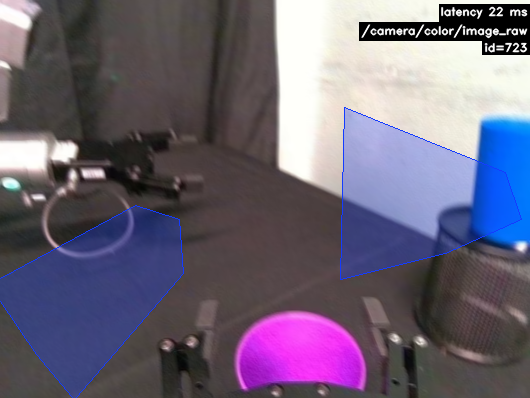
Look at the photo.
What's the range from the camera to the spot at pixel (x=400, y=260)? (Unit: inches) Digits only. 15.9
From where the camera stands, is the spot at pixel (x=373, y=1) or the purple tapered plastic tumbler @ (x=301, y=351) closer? purple tapered plastic tumbler @ (x=301, y=351)
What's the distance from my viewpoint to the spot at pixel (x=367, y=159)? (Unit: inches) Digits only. 34.5
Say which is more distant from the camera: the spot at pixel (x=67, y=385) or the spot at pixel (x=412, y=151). spot at pixel (x=412, y=151)
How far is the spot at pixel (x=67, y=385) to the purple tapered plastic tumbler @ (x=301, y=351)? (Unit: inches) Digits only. 7.3
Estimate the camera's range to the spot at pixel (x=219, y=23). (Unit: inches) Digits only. 32.8
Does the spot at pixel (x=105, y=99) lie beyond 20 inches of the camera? yes
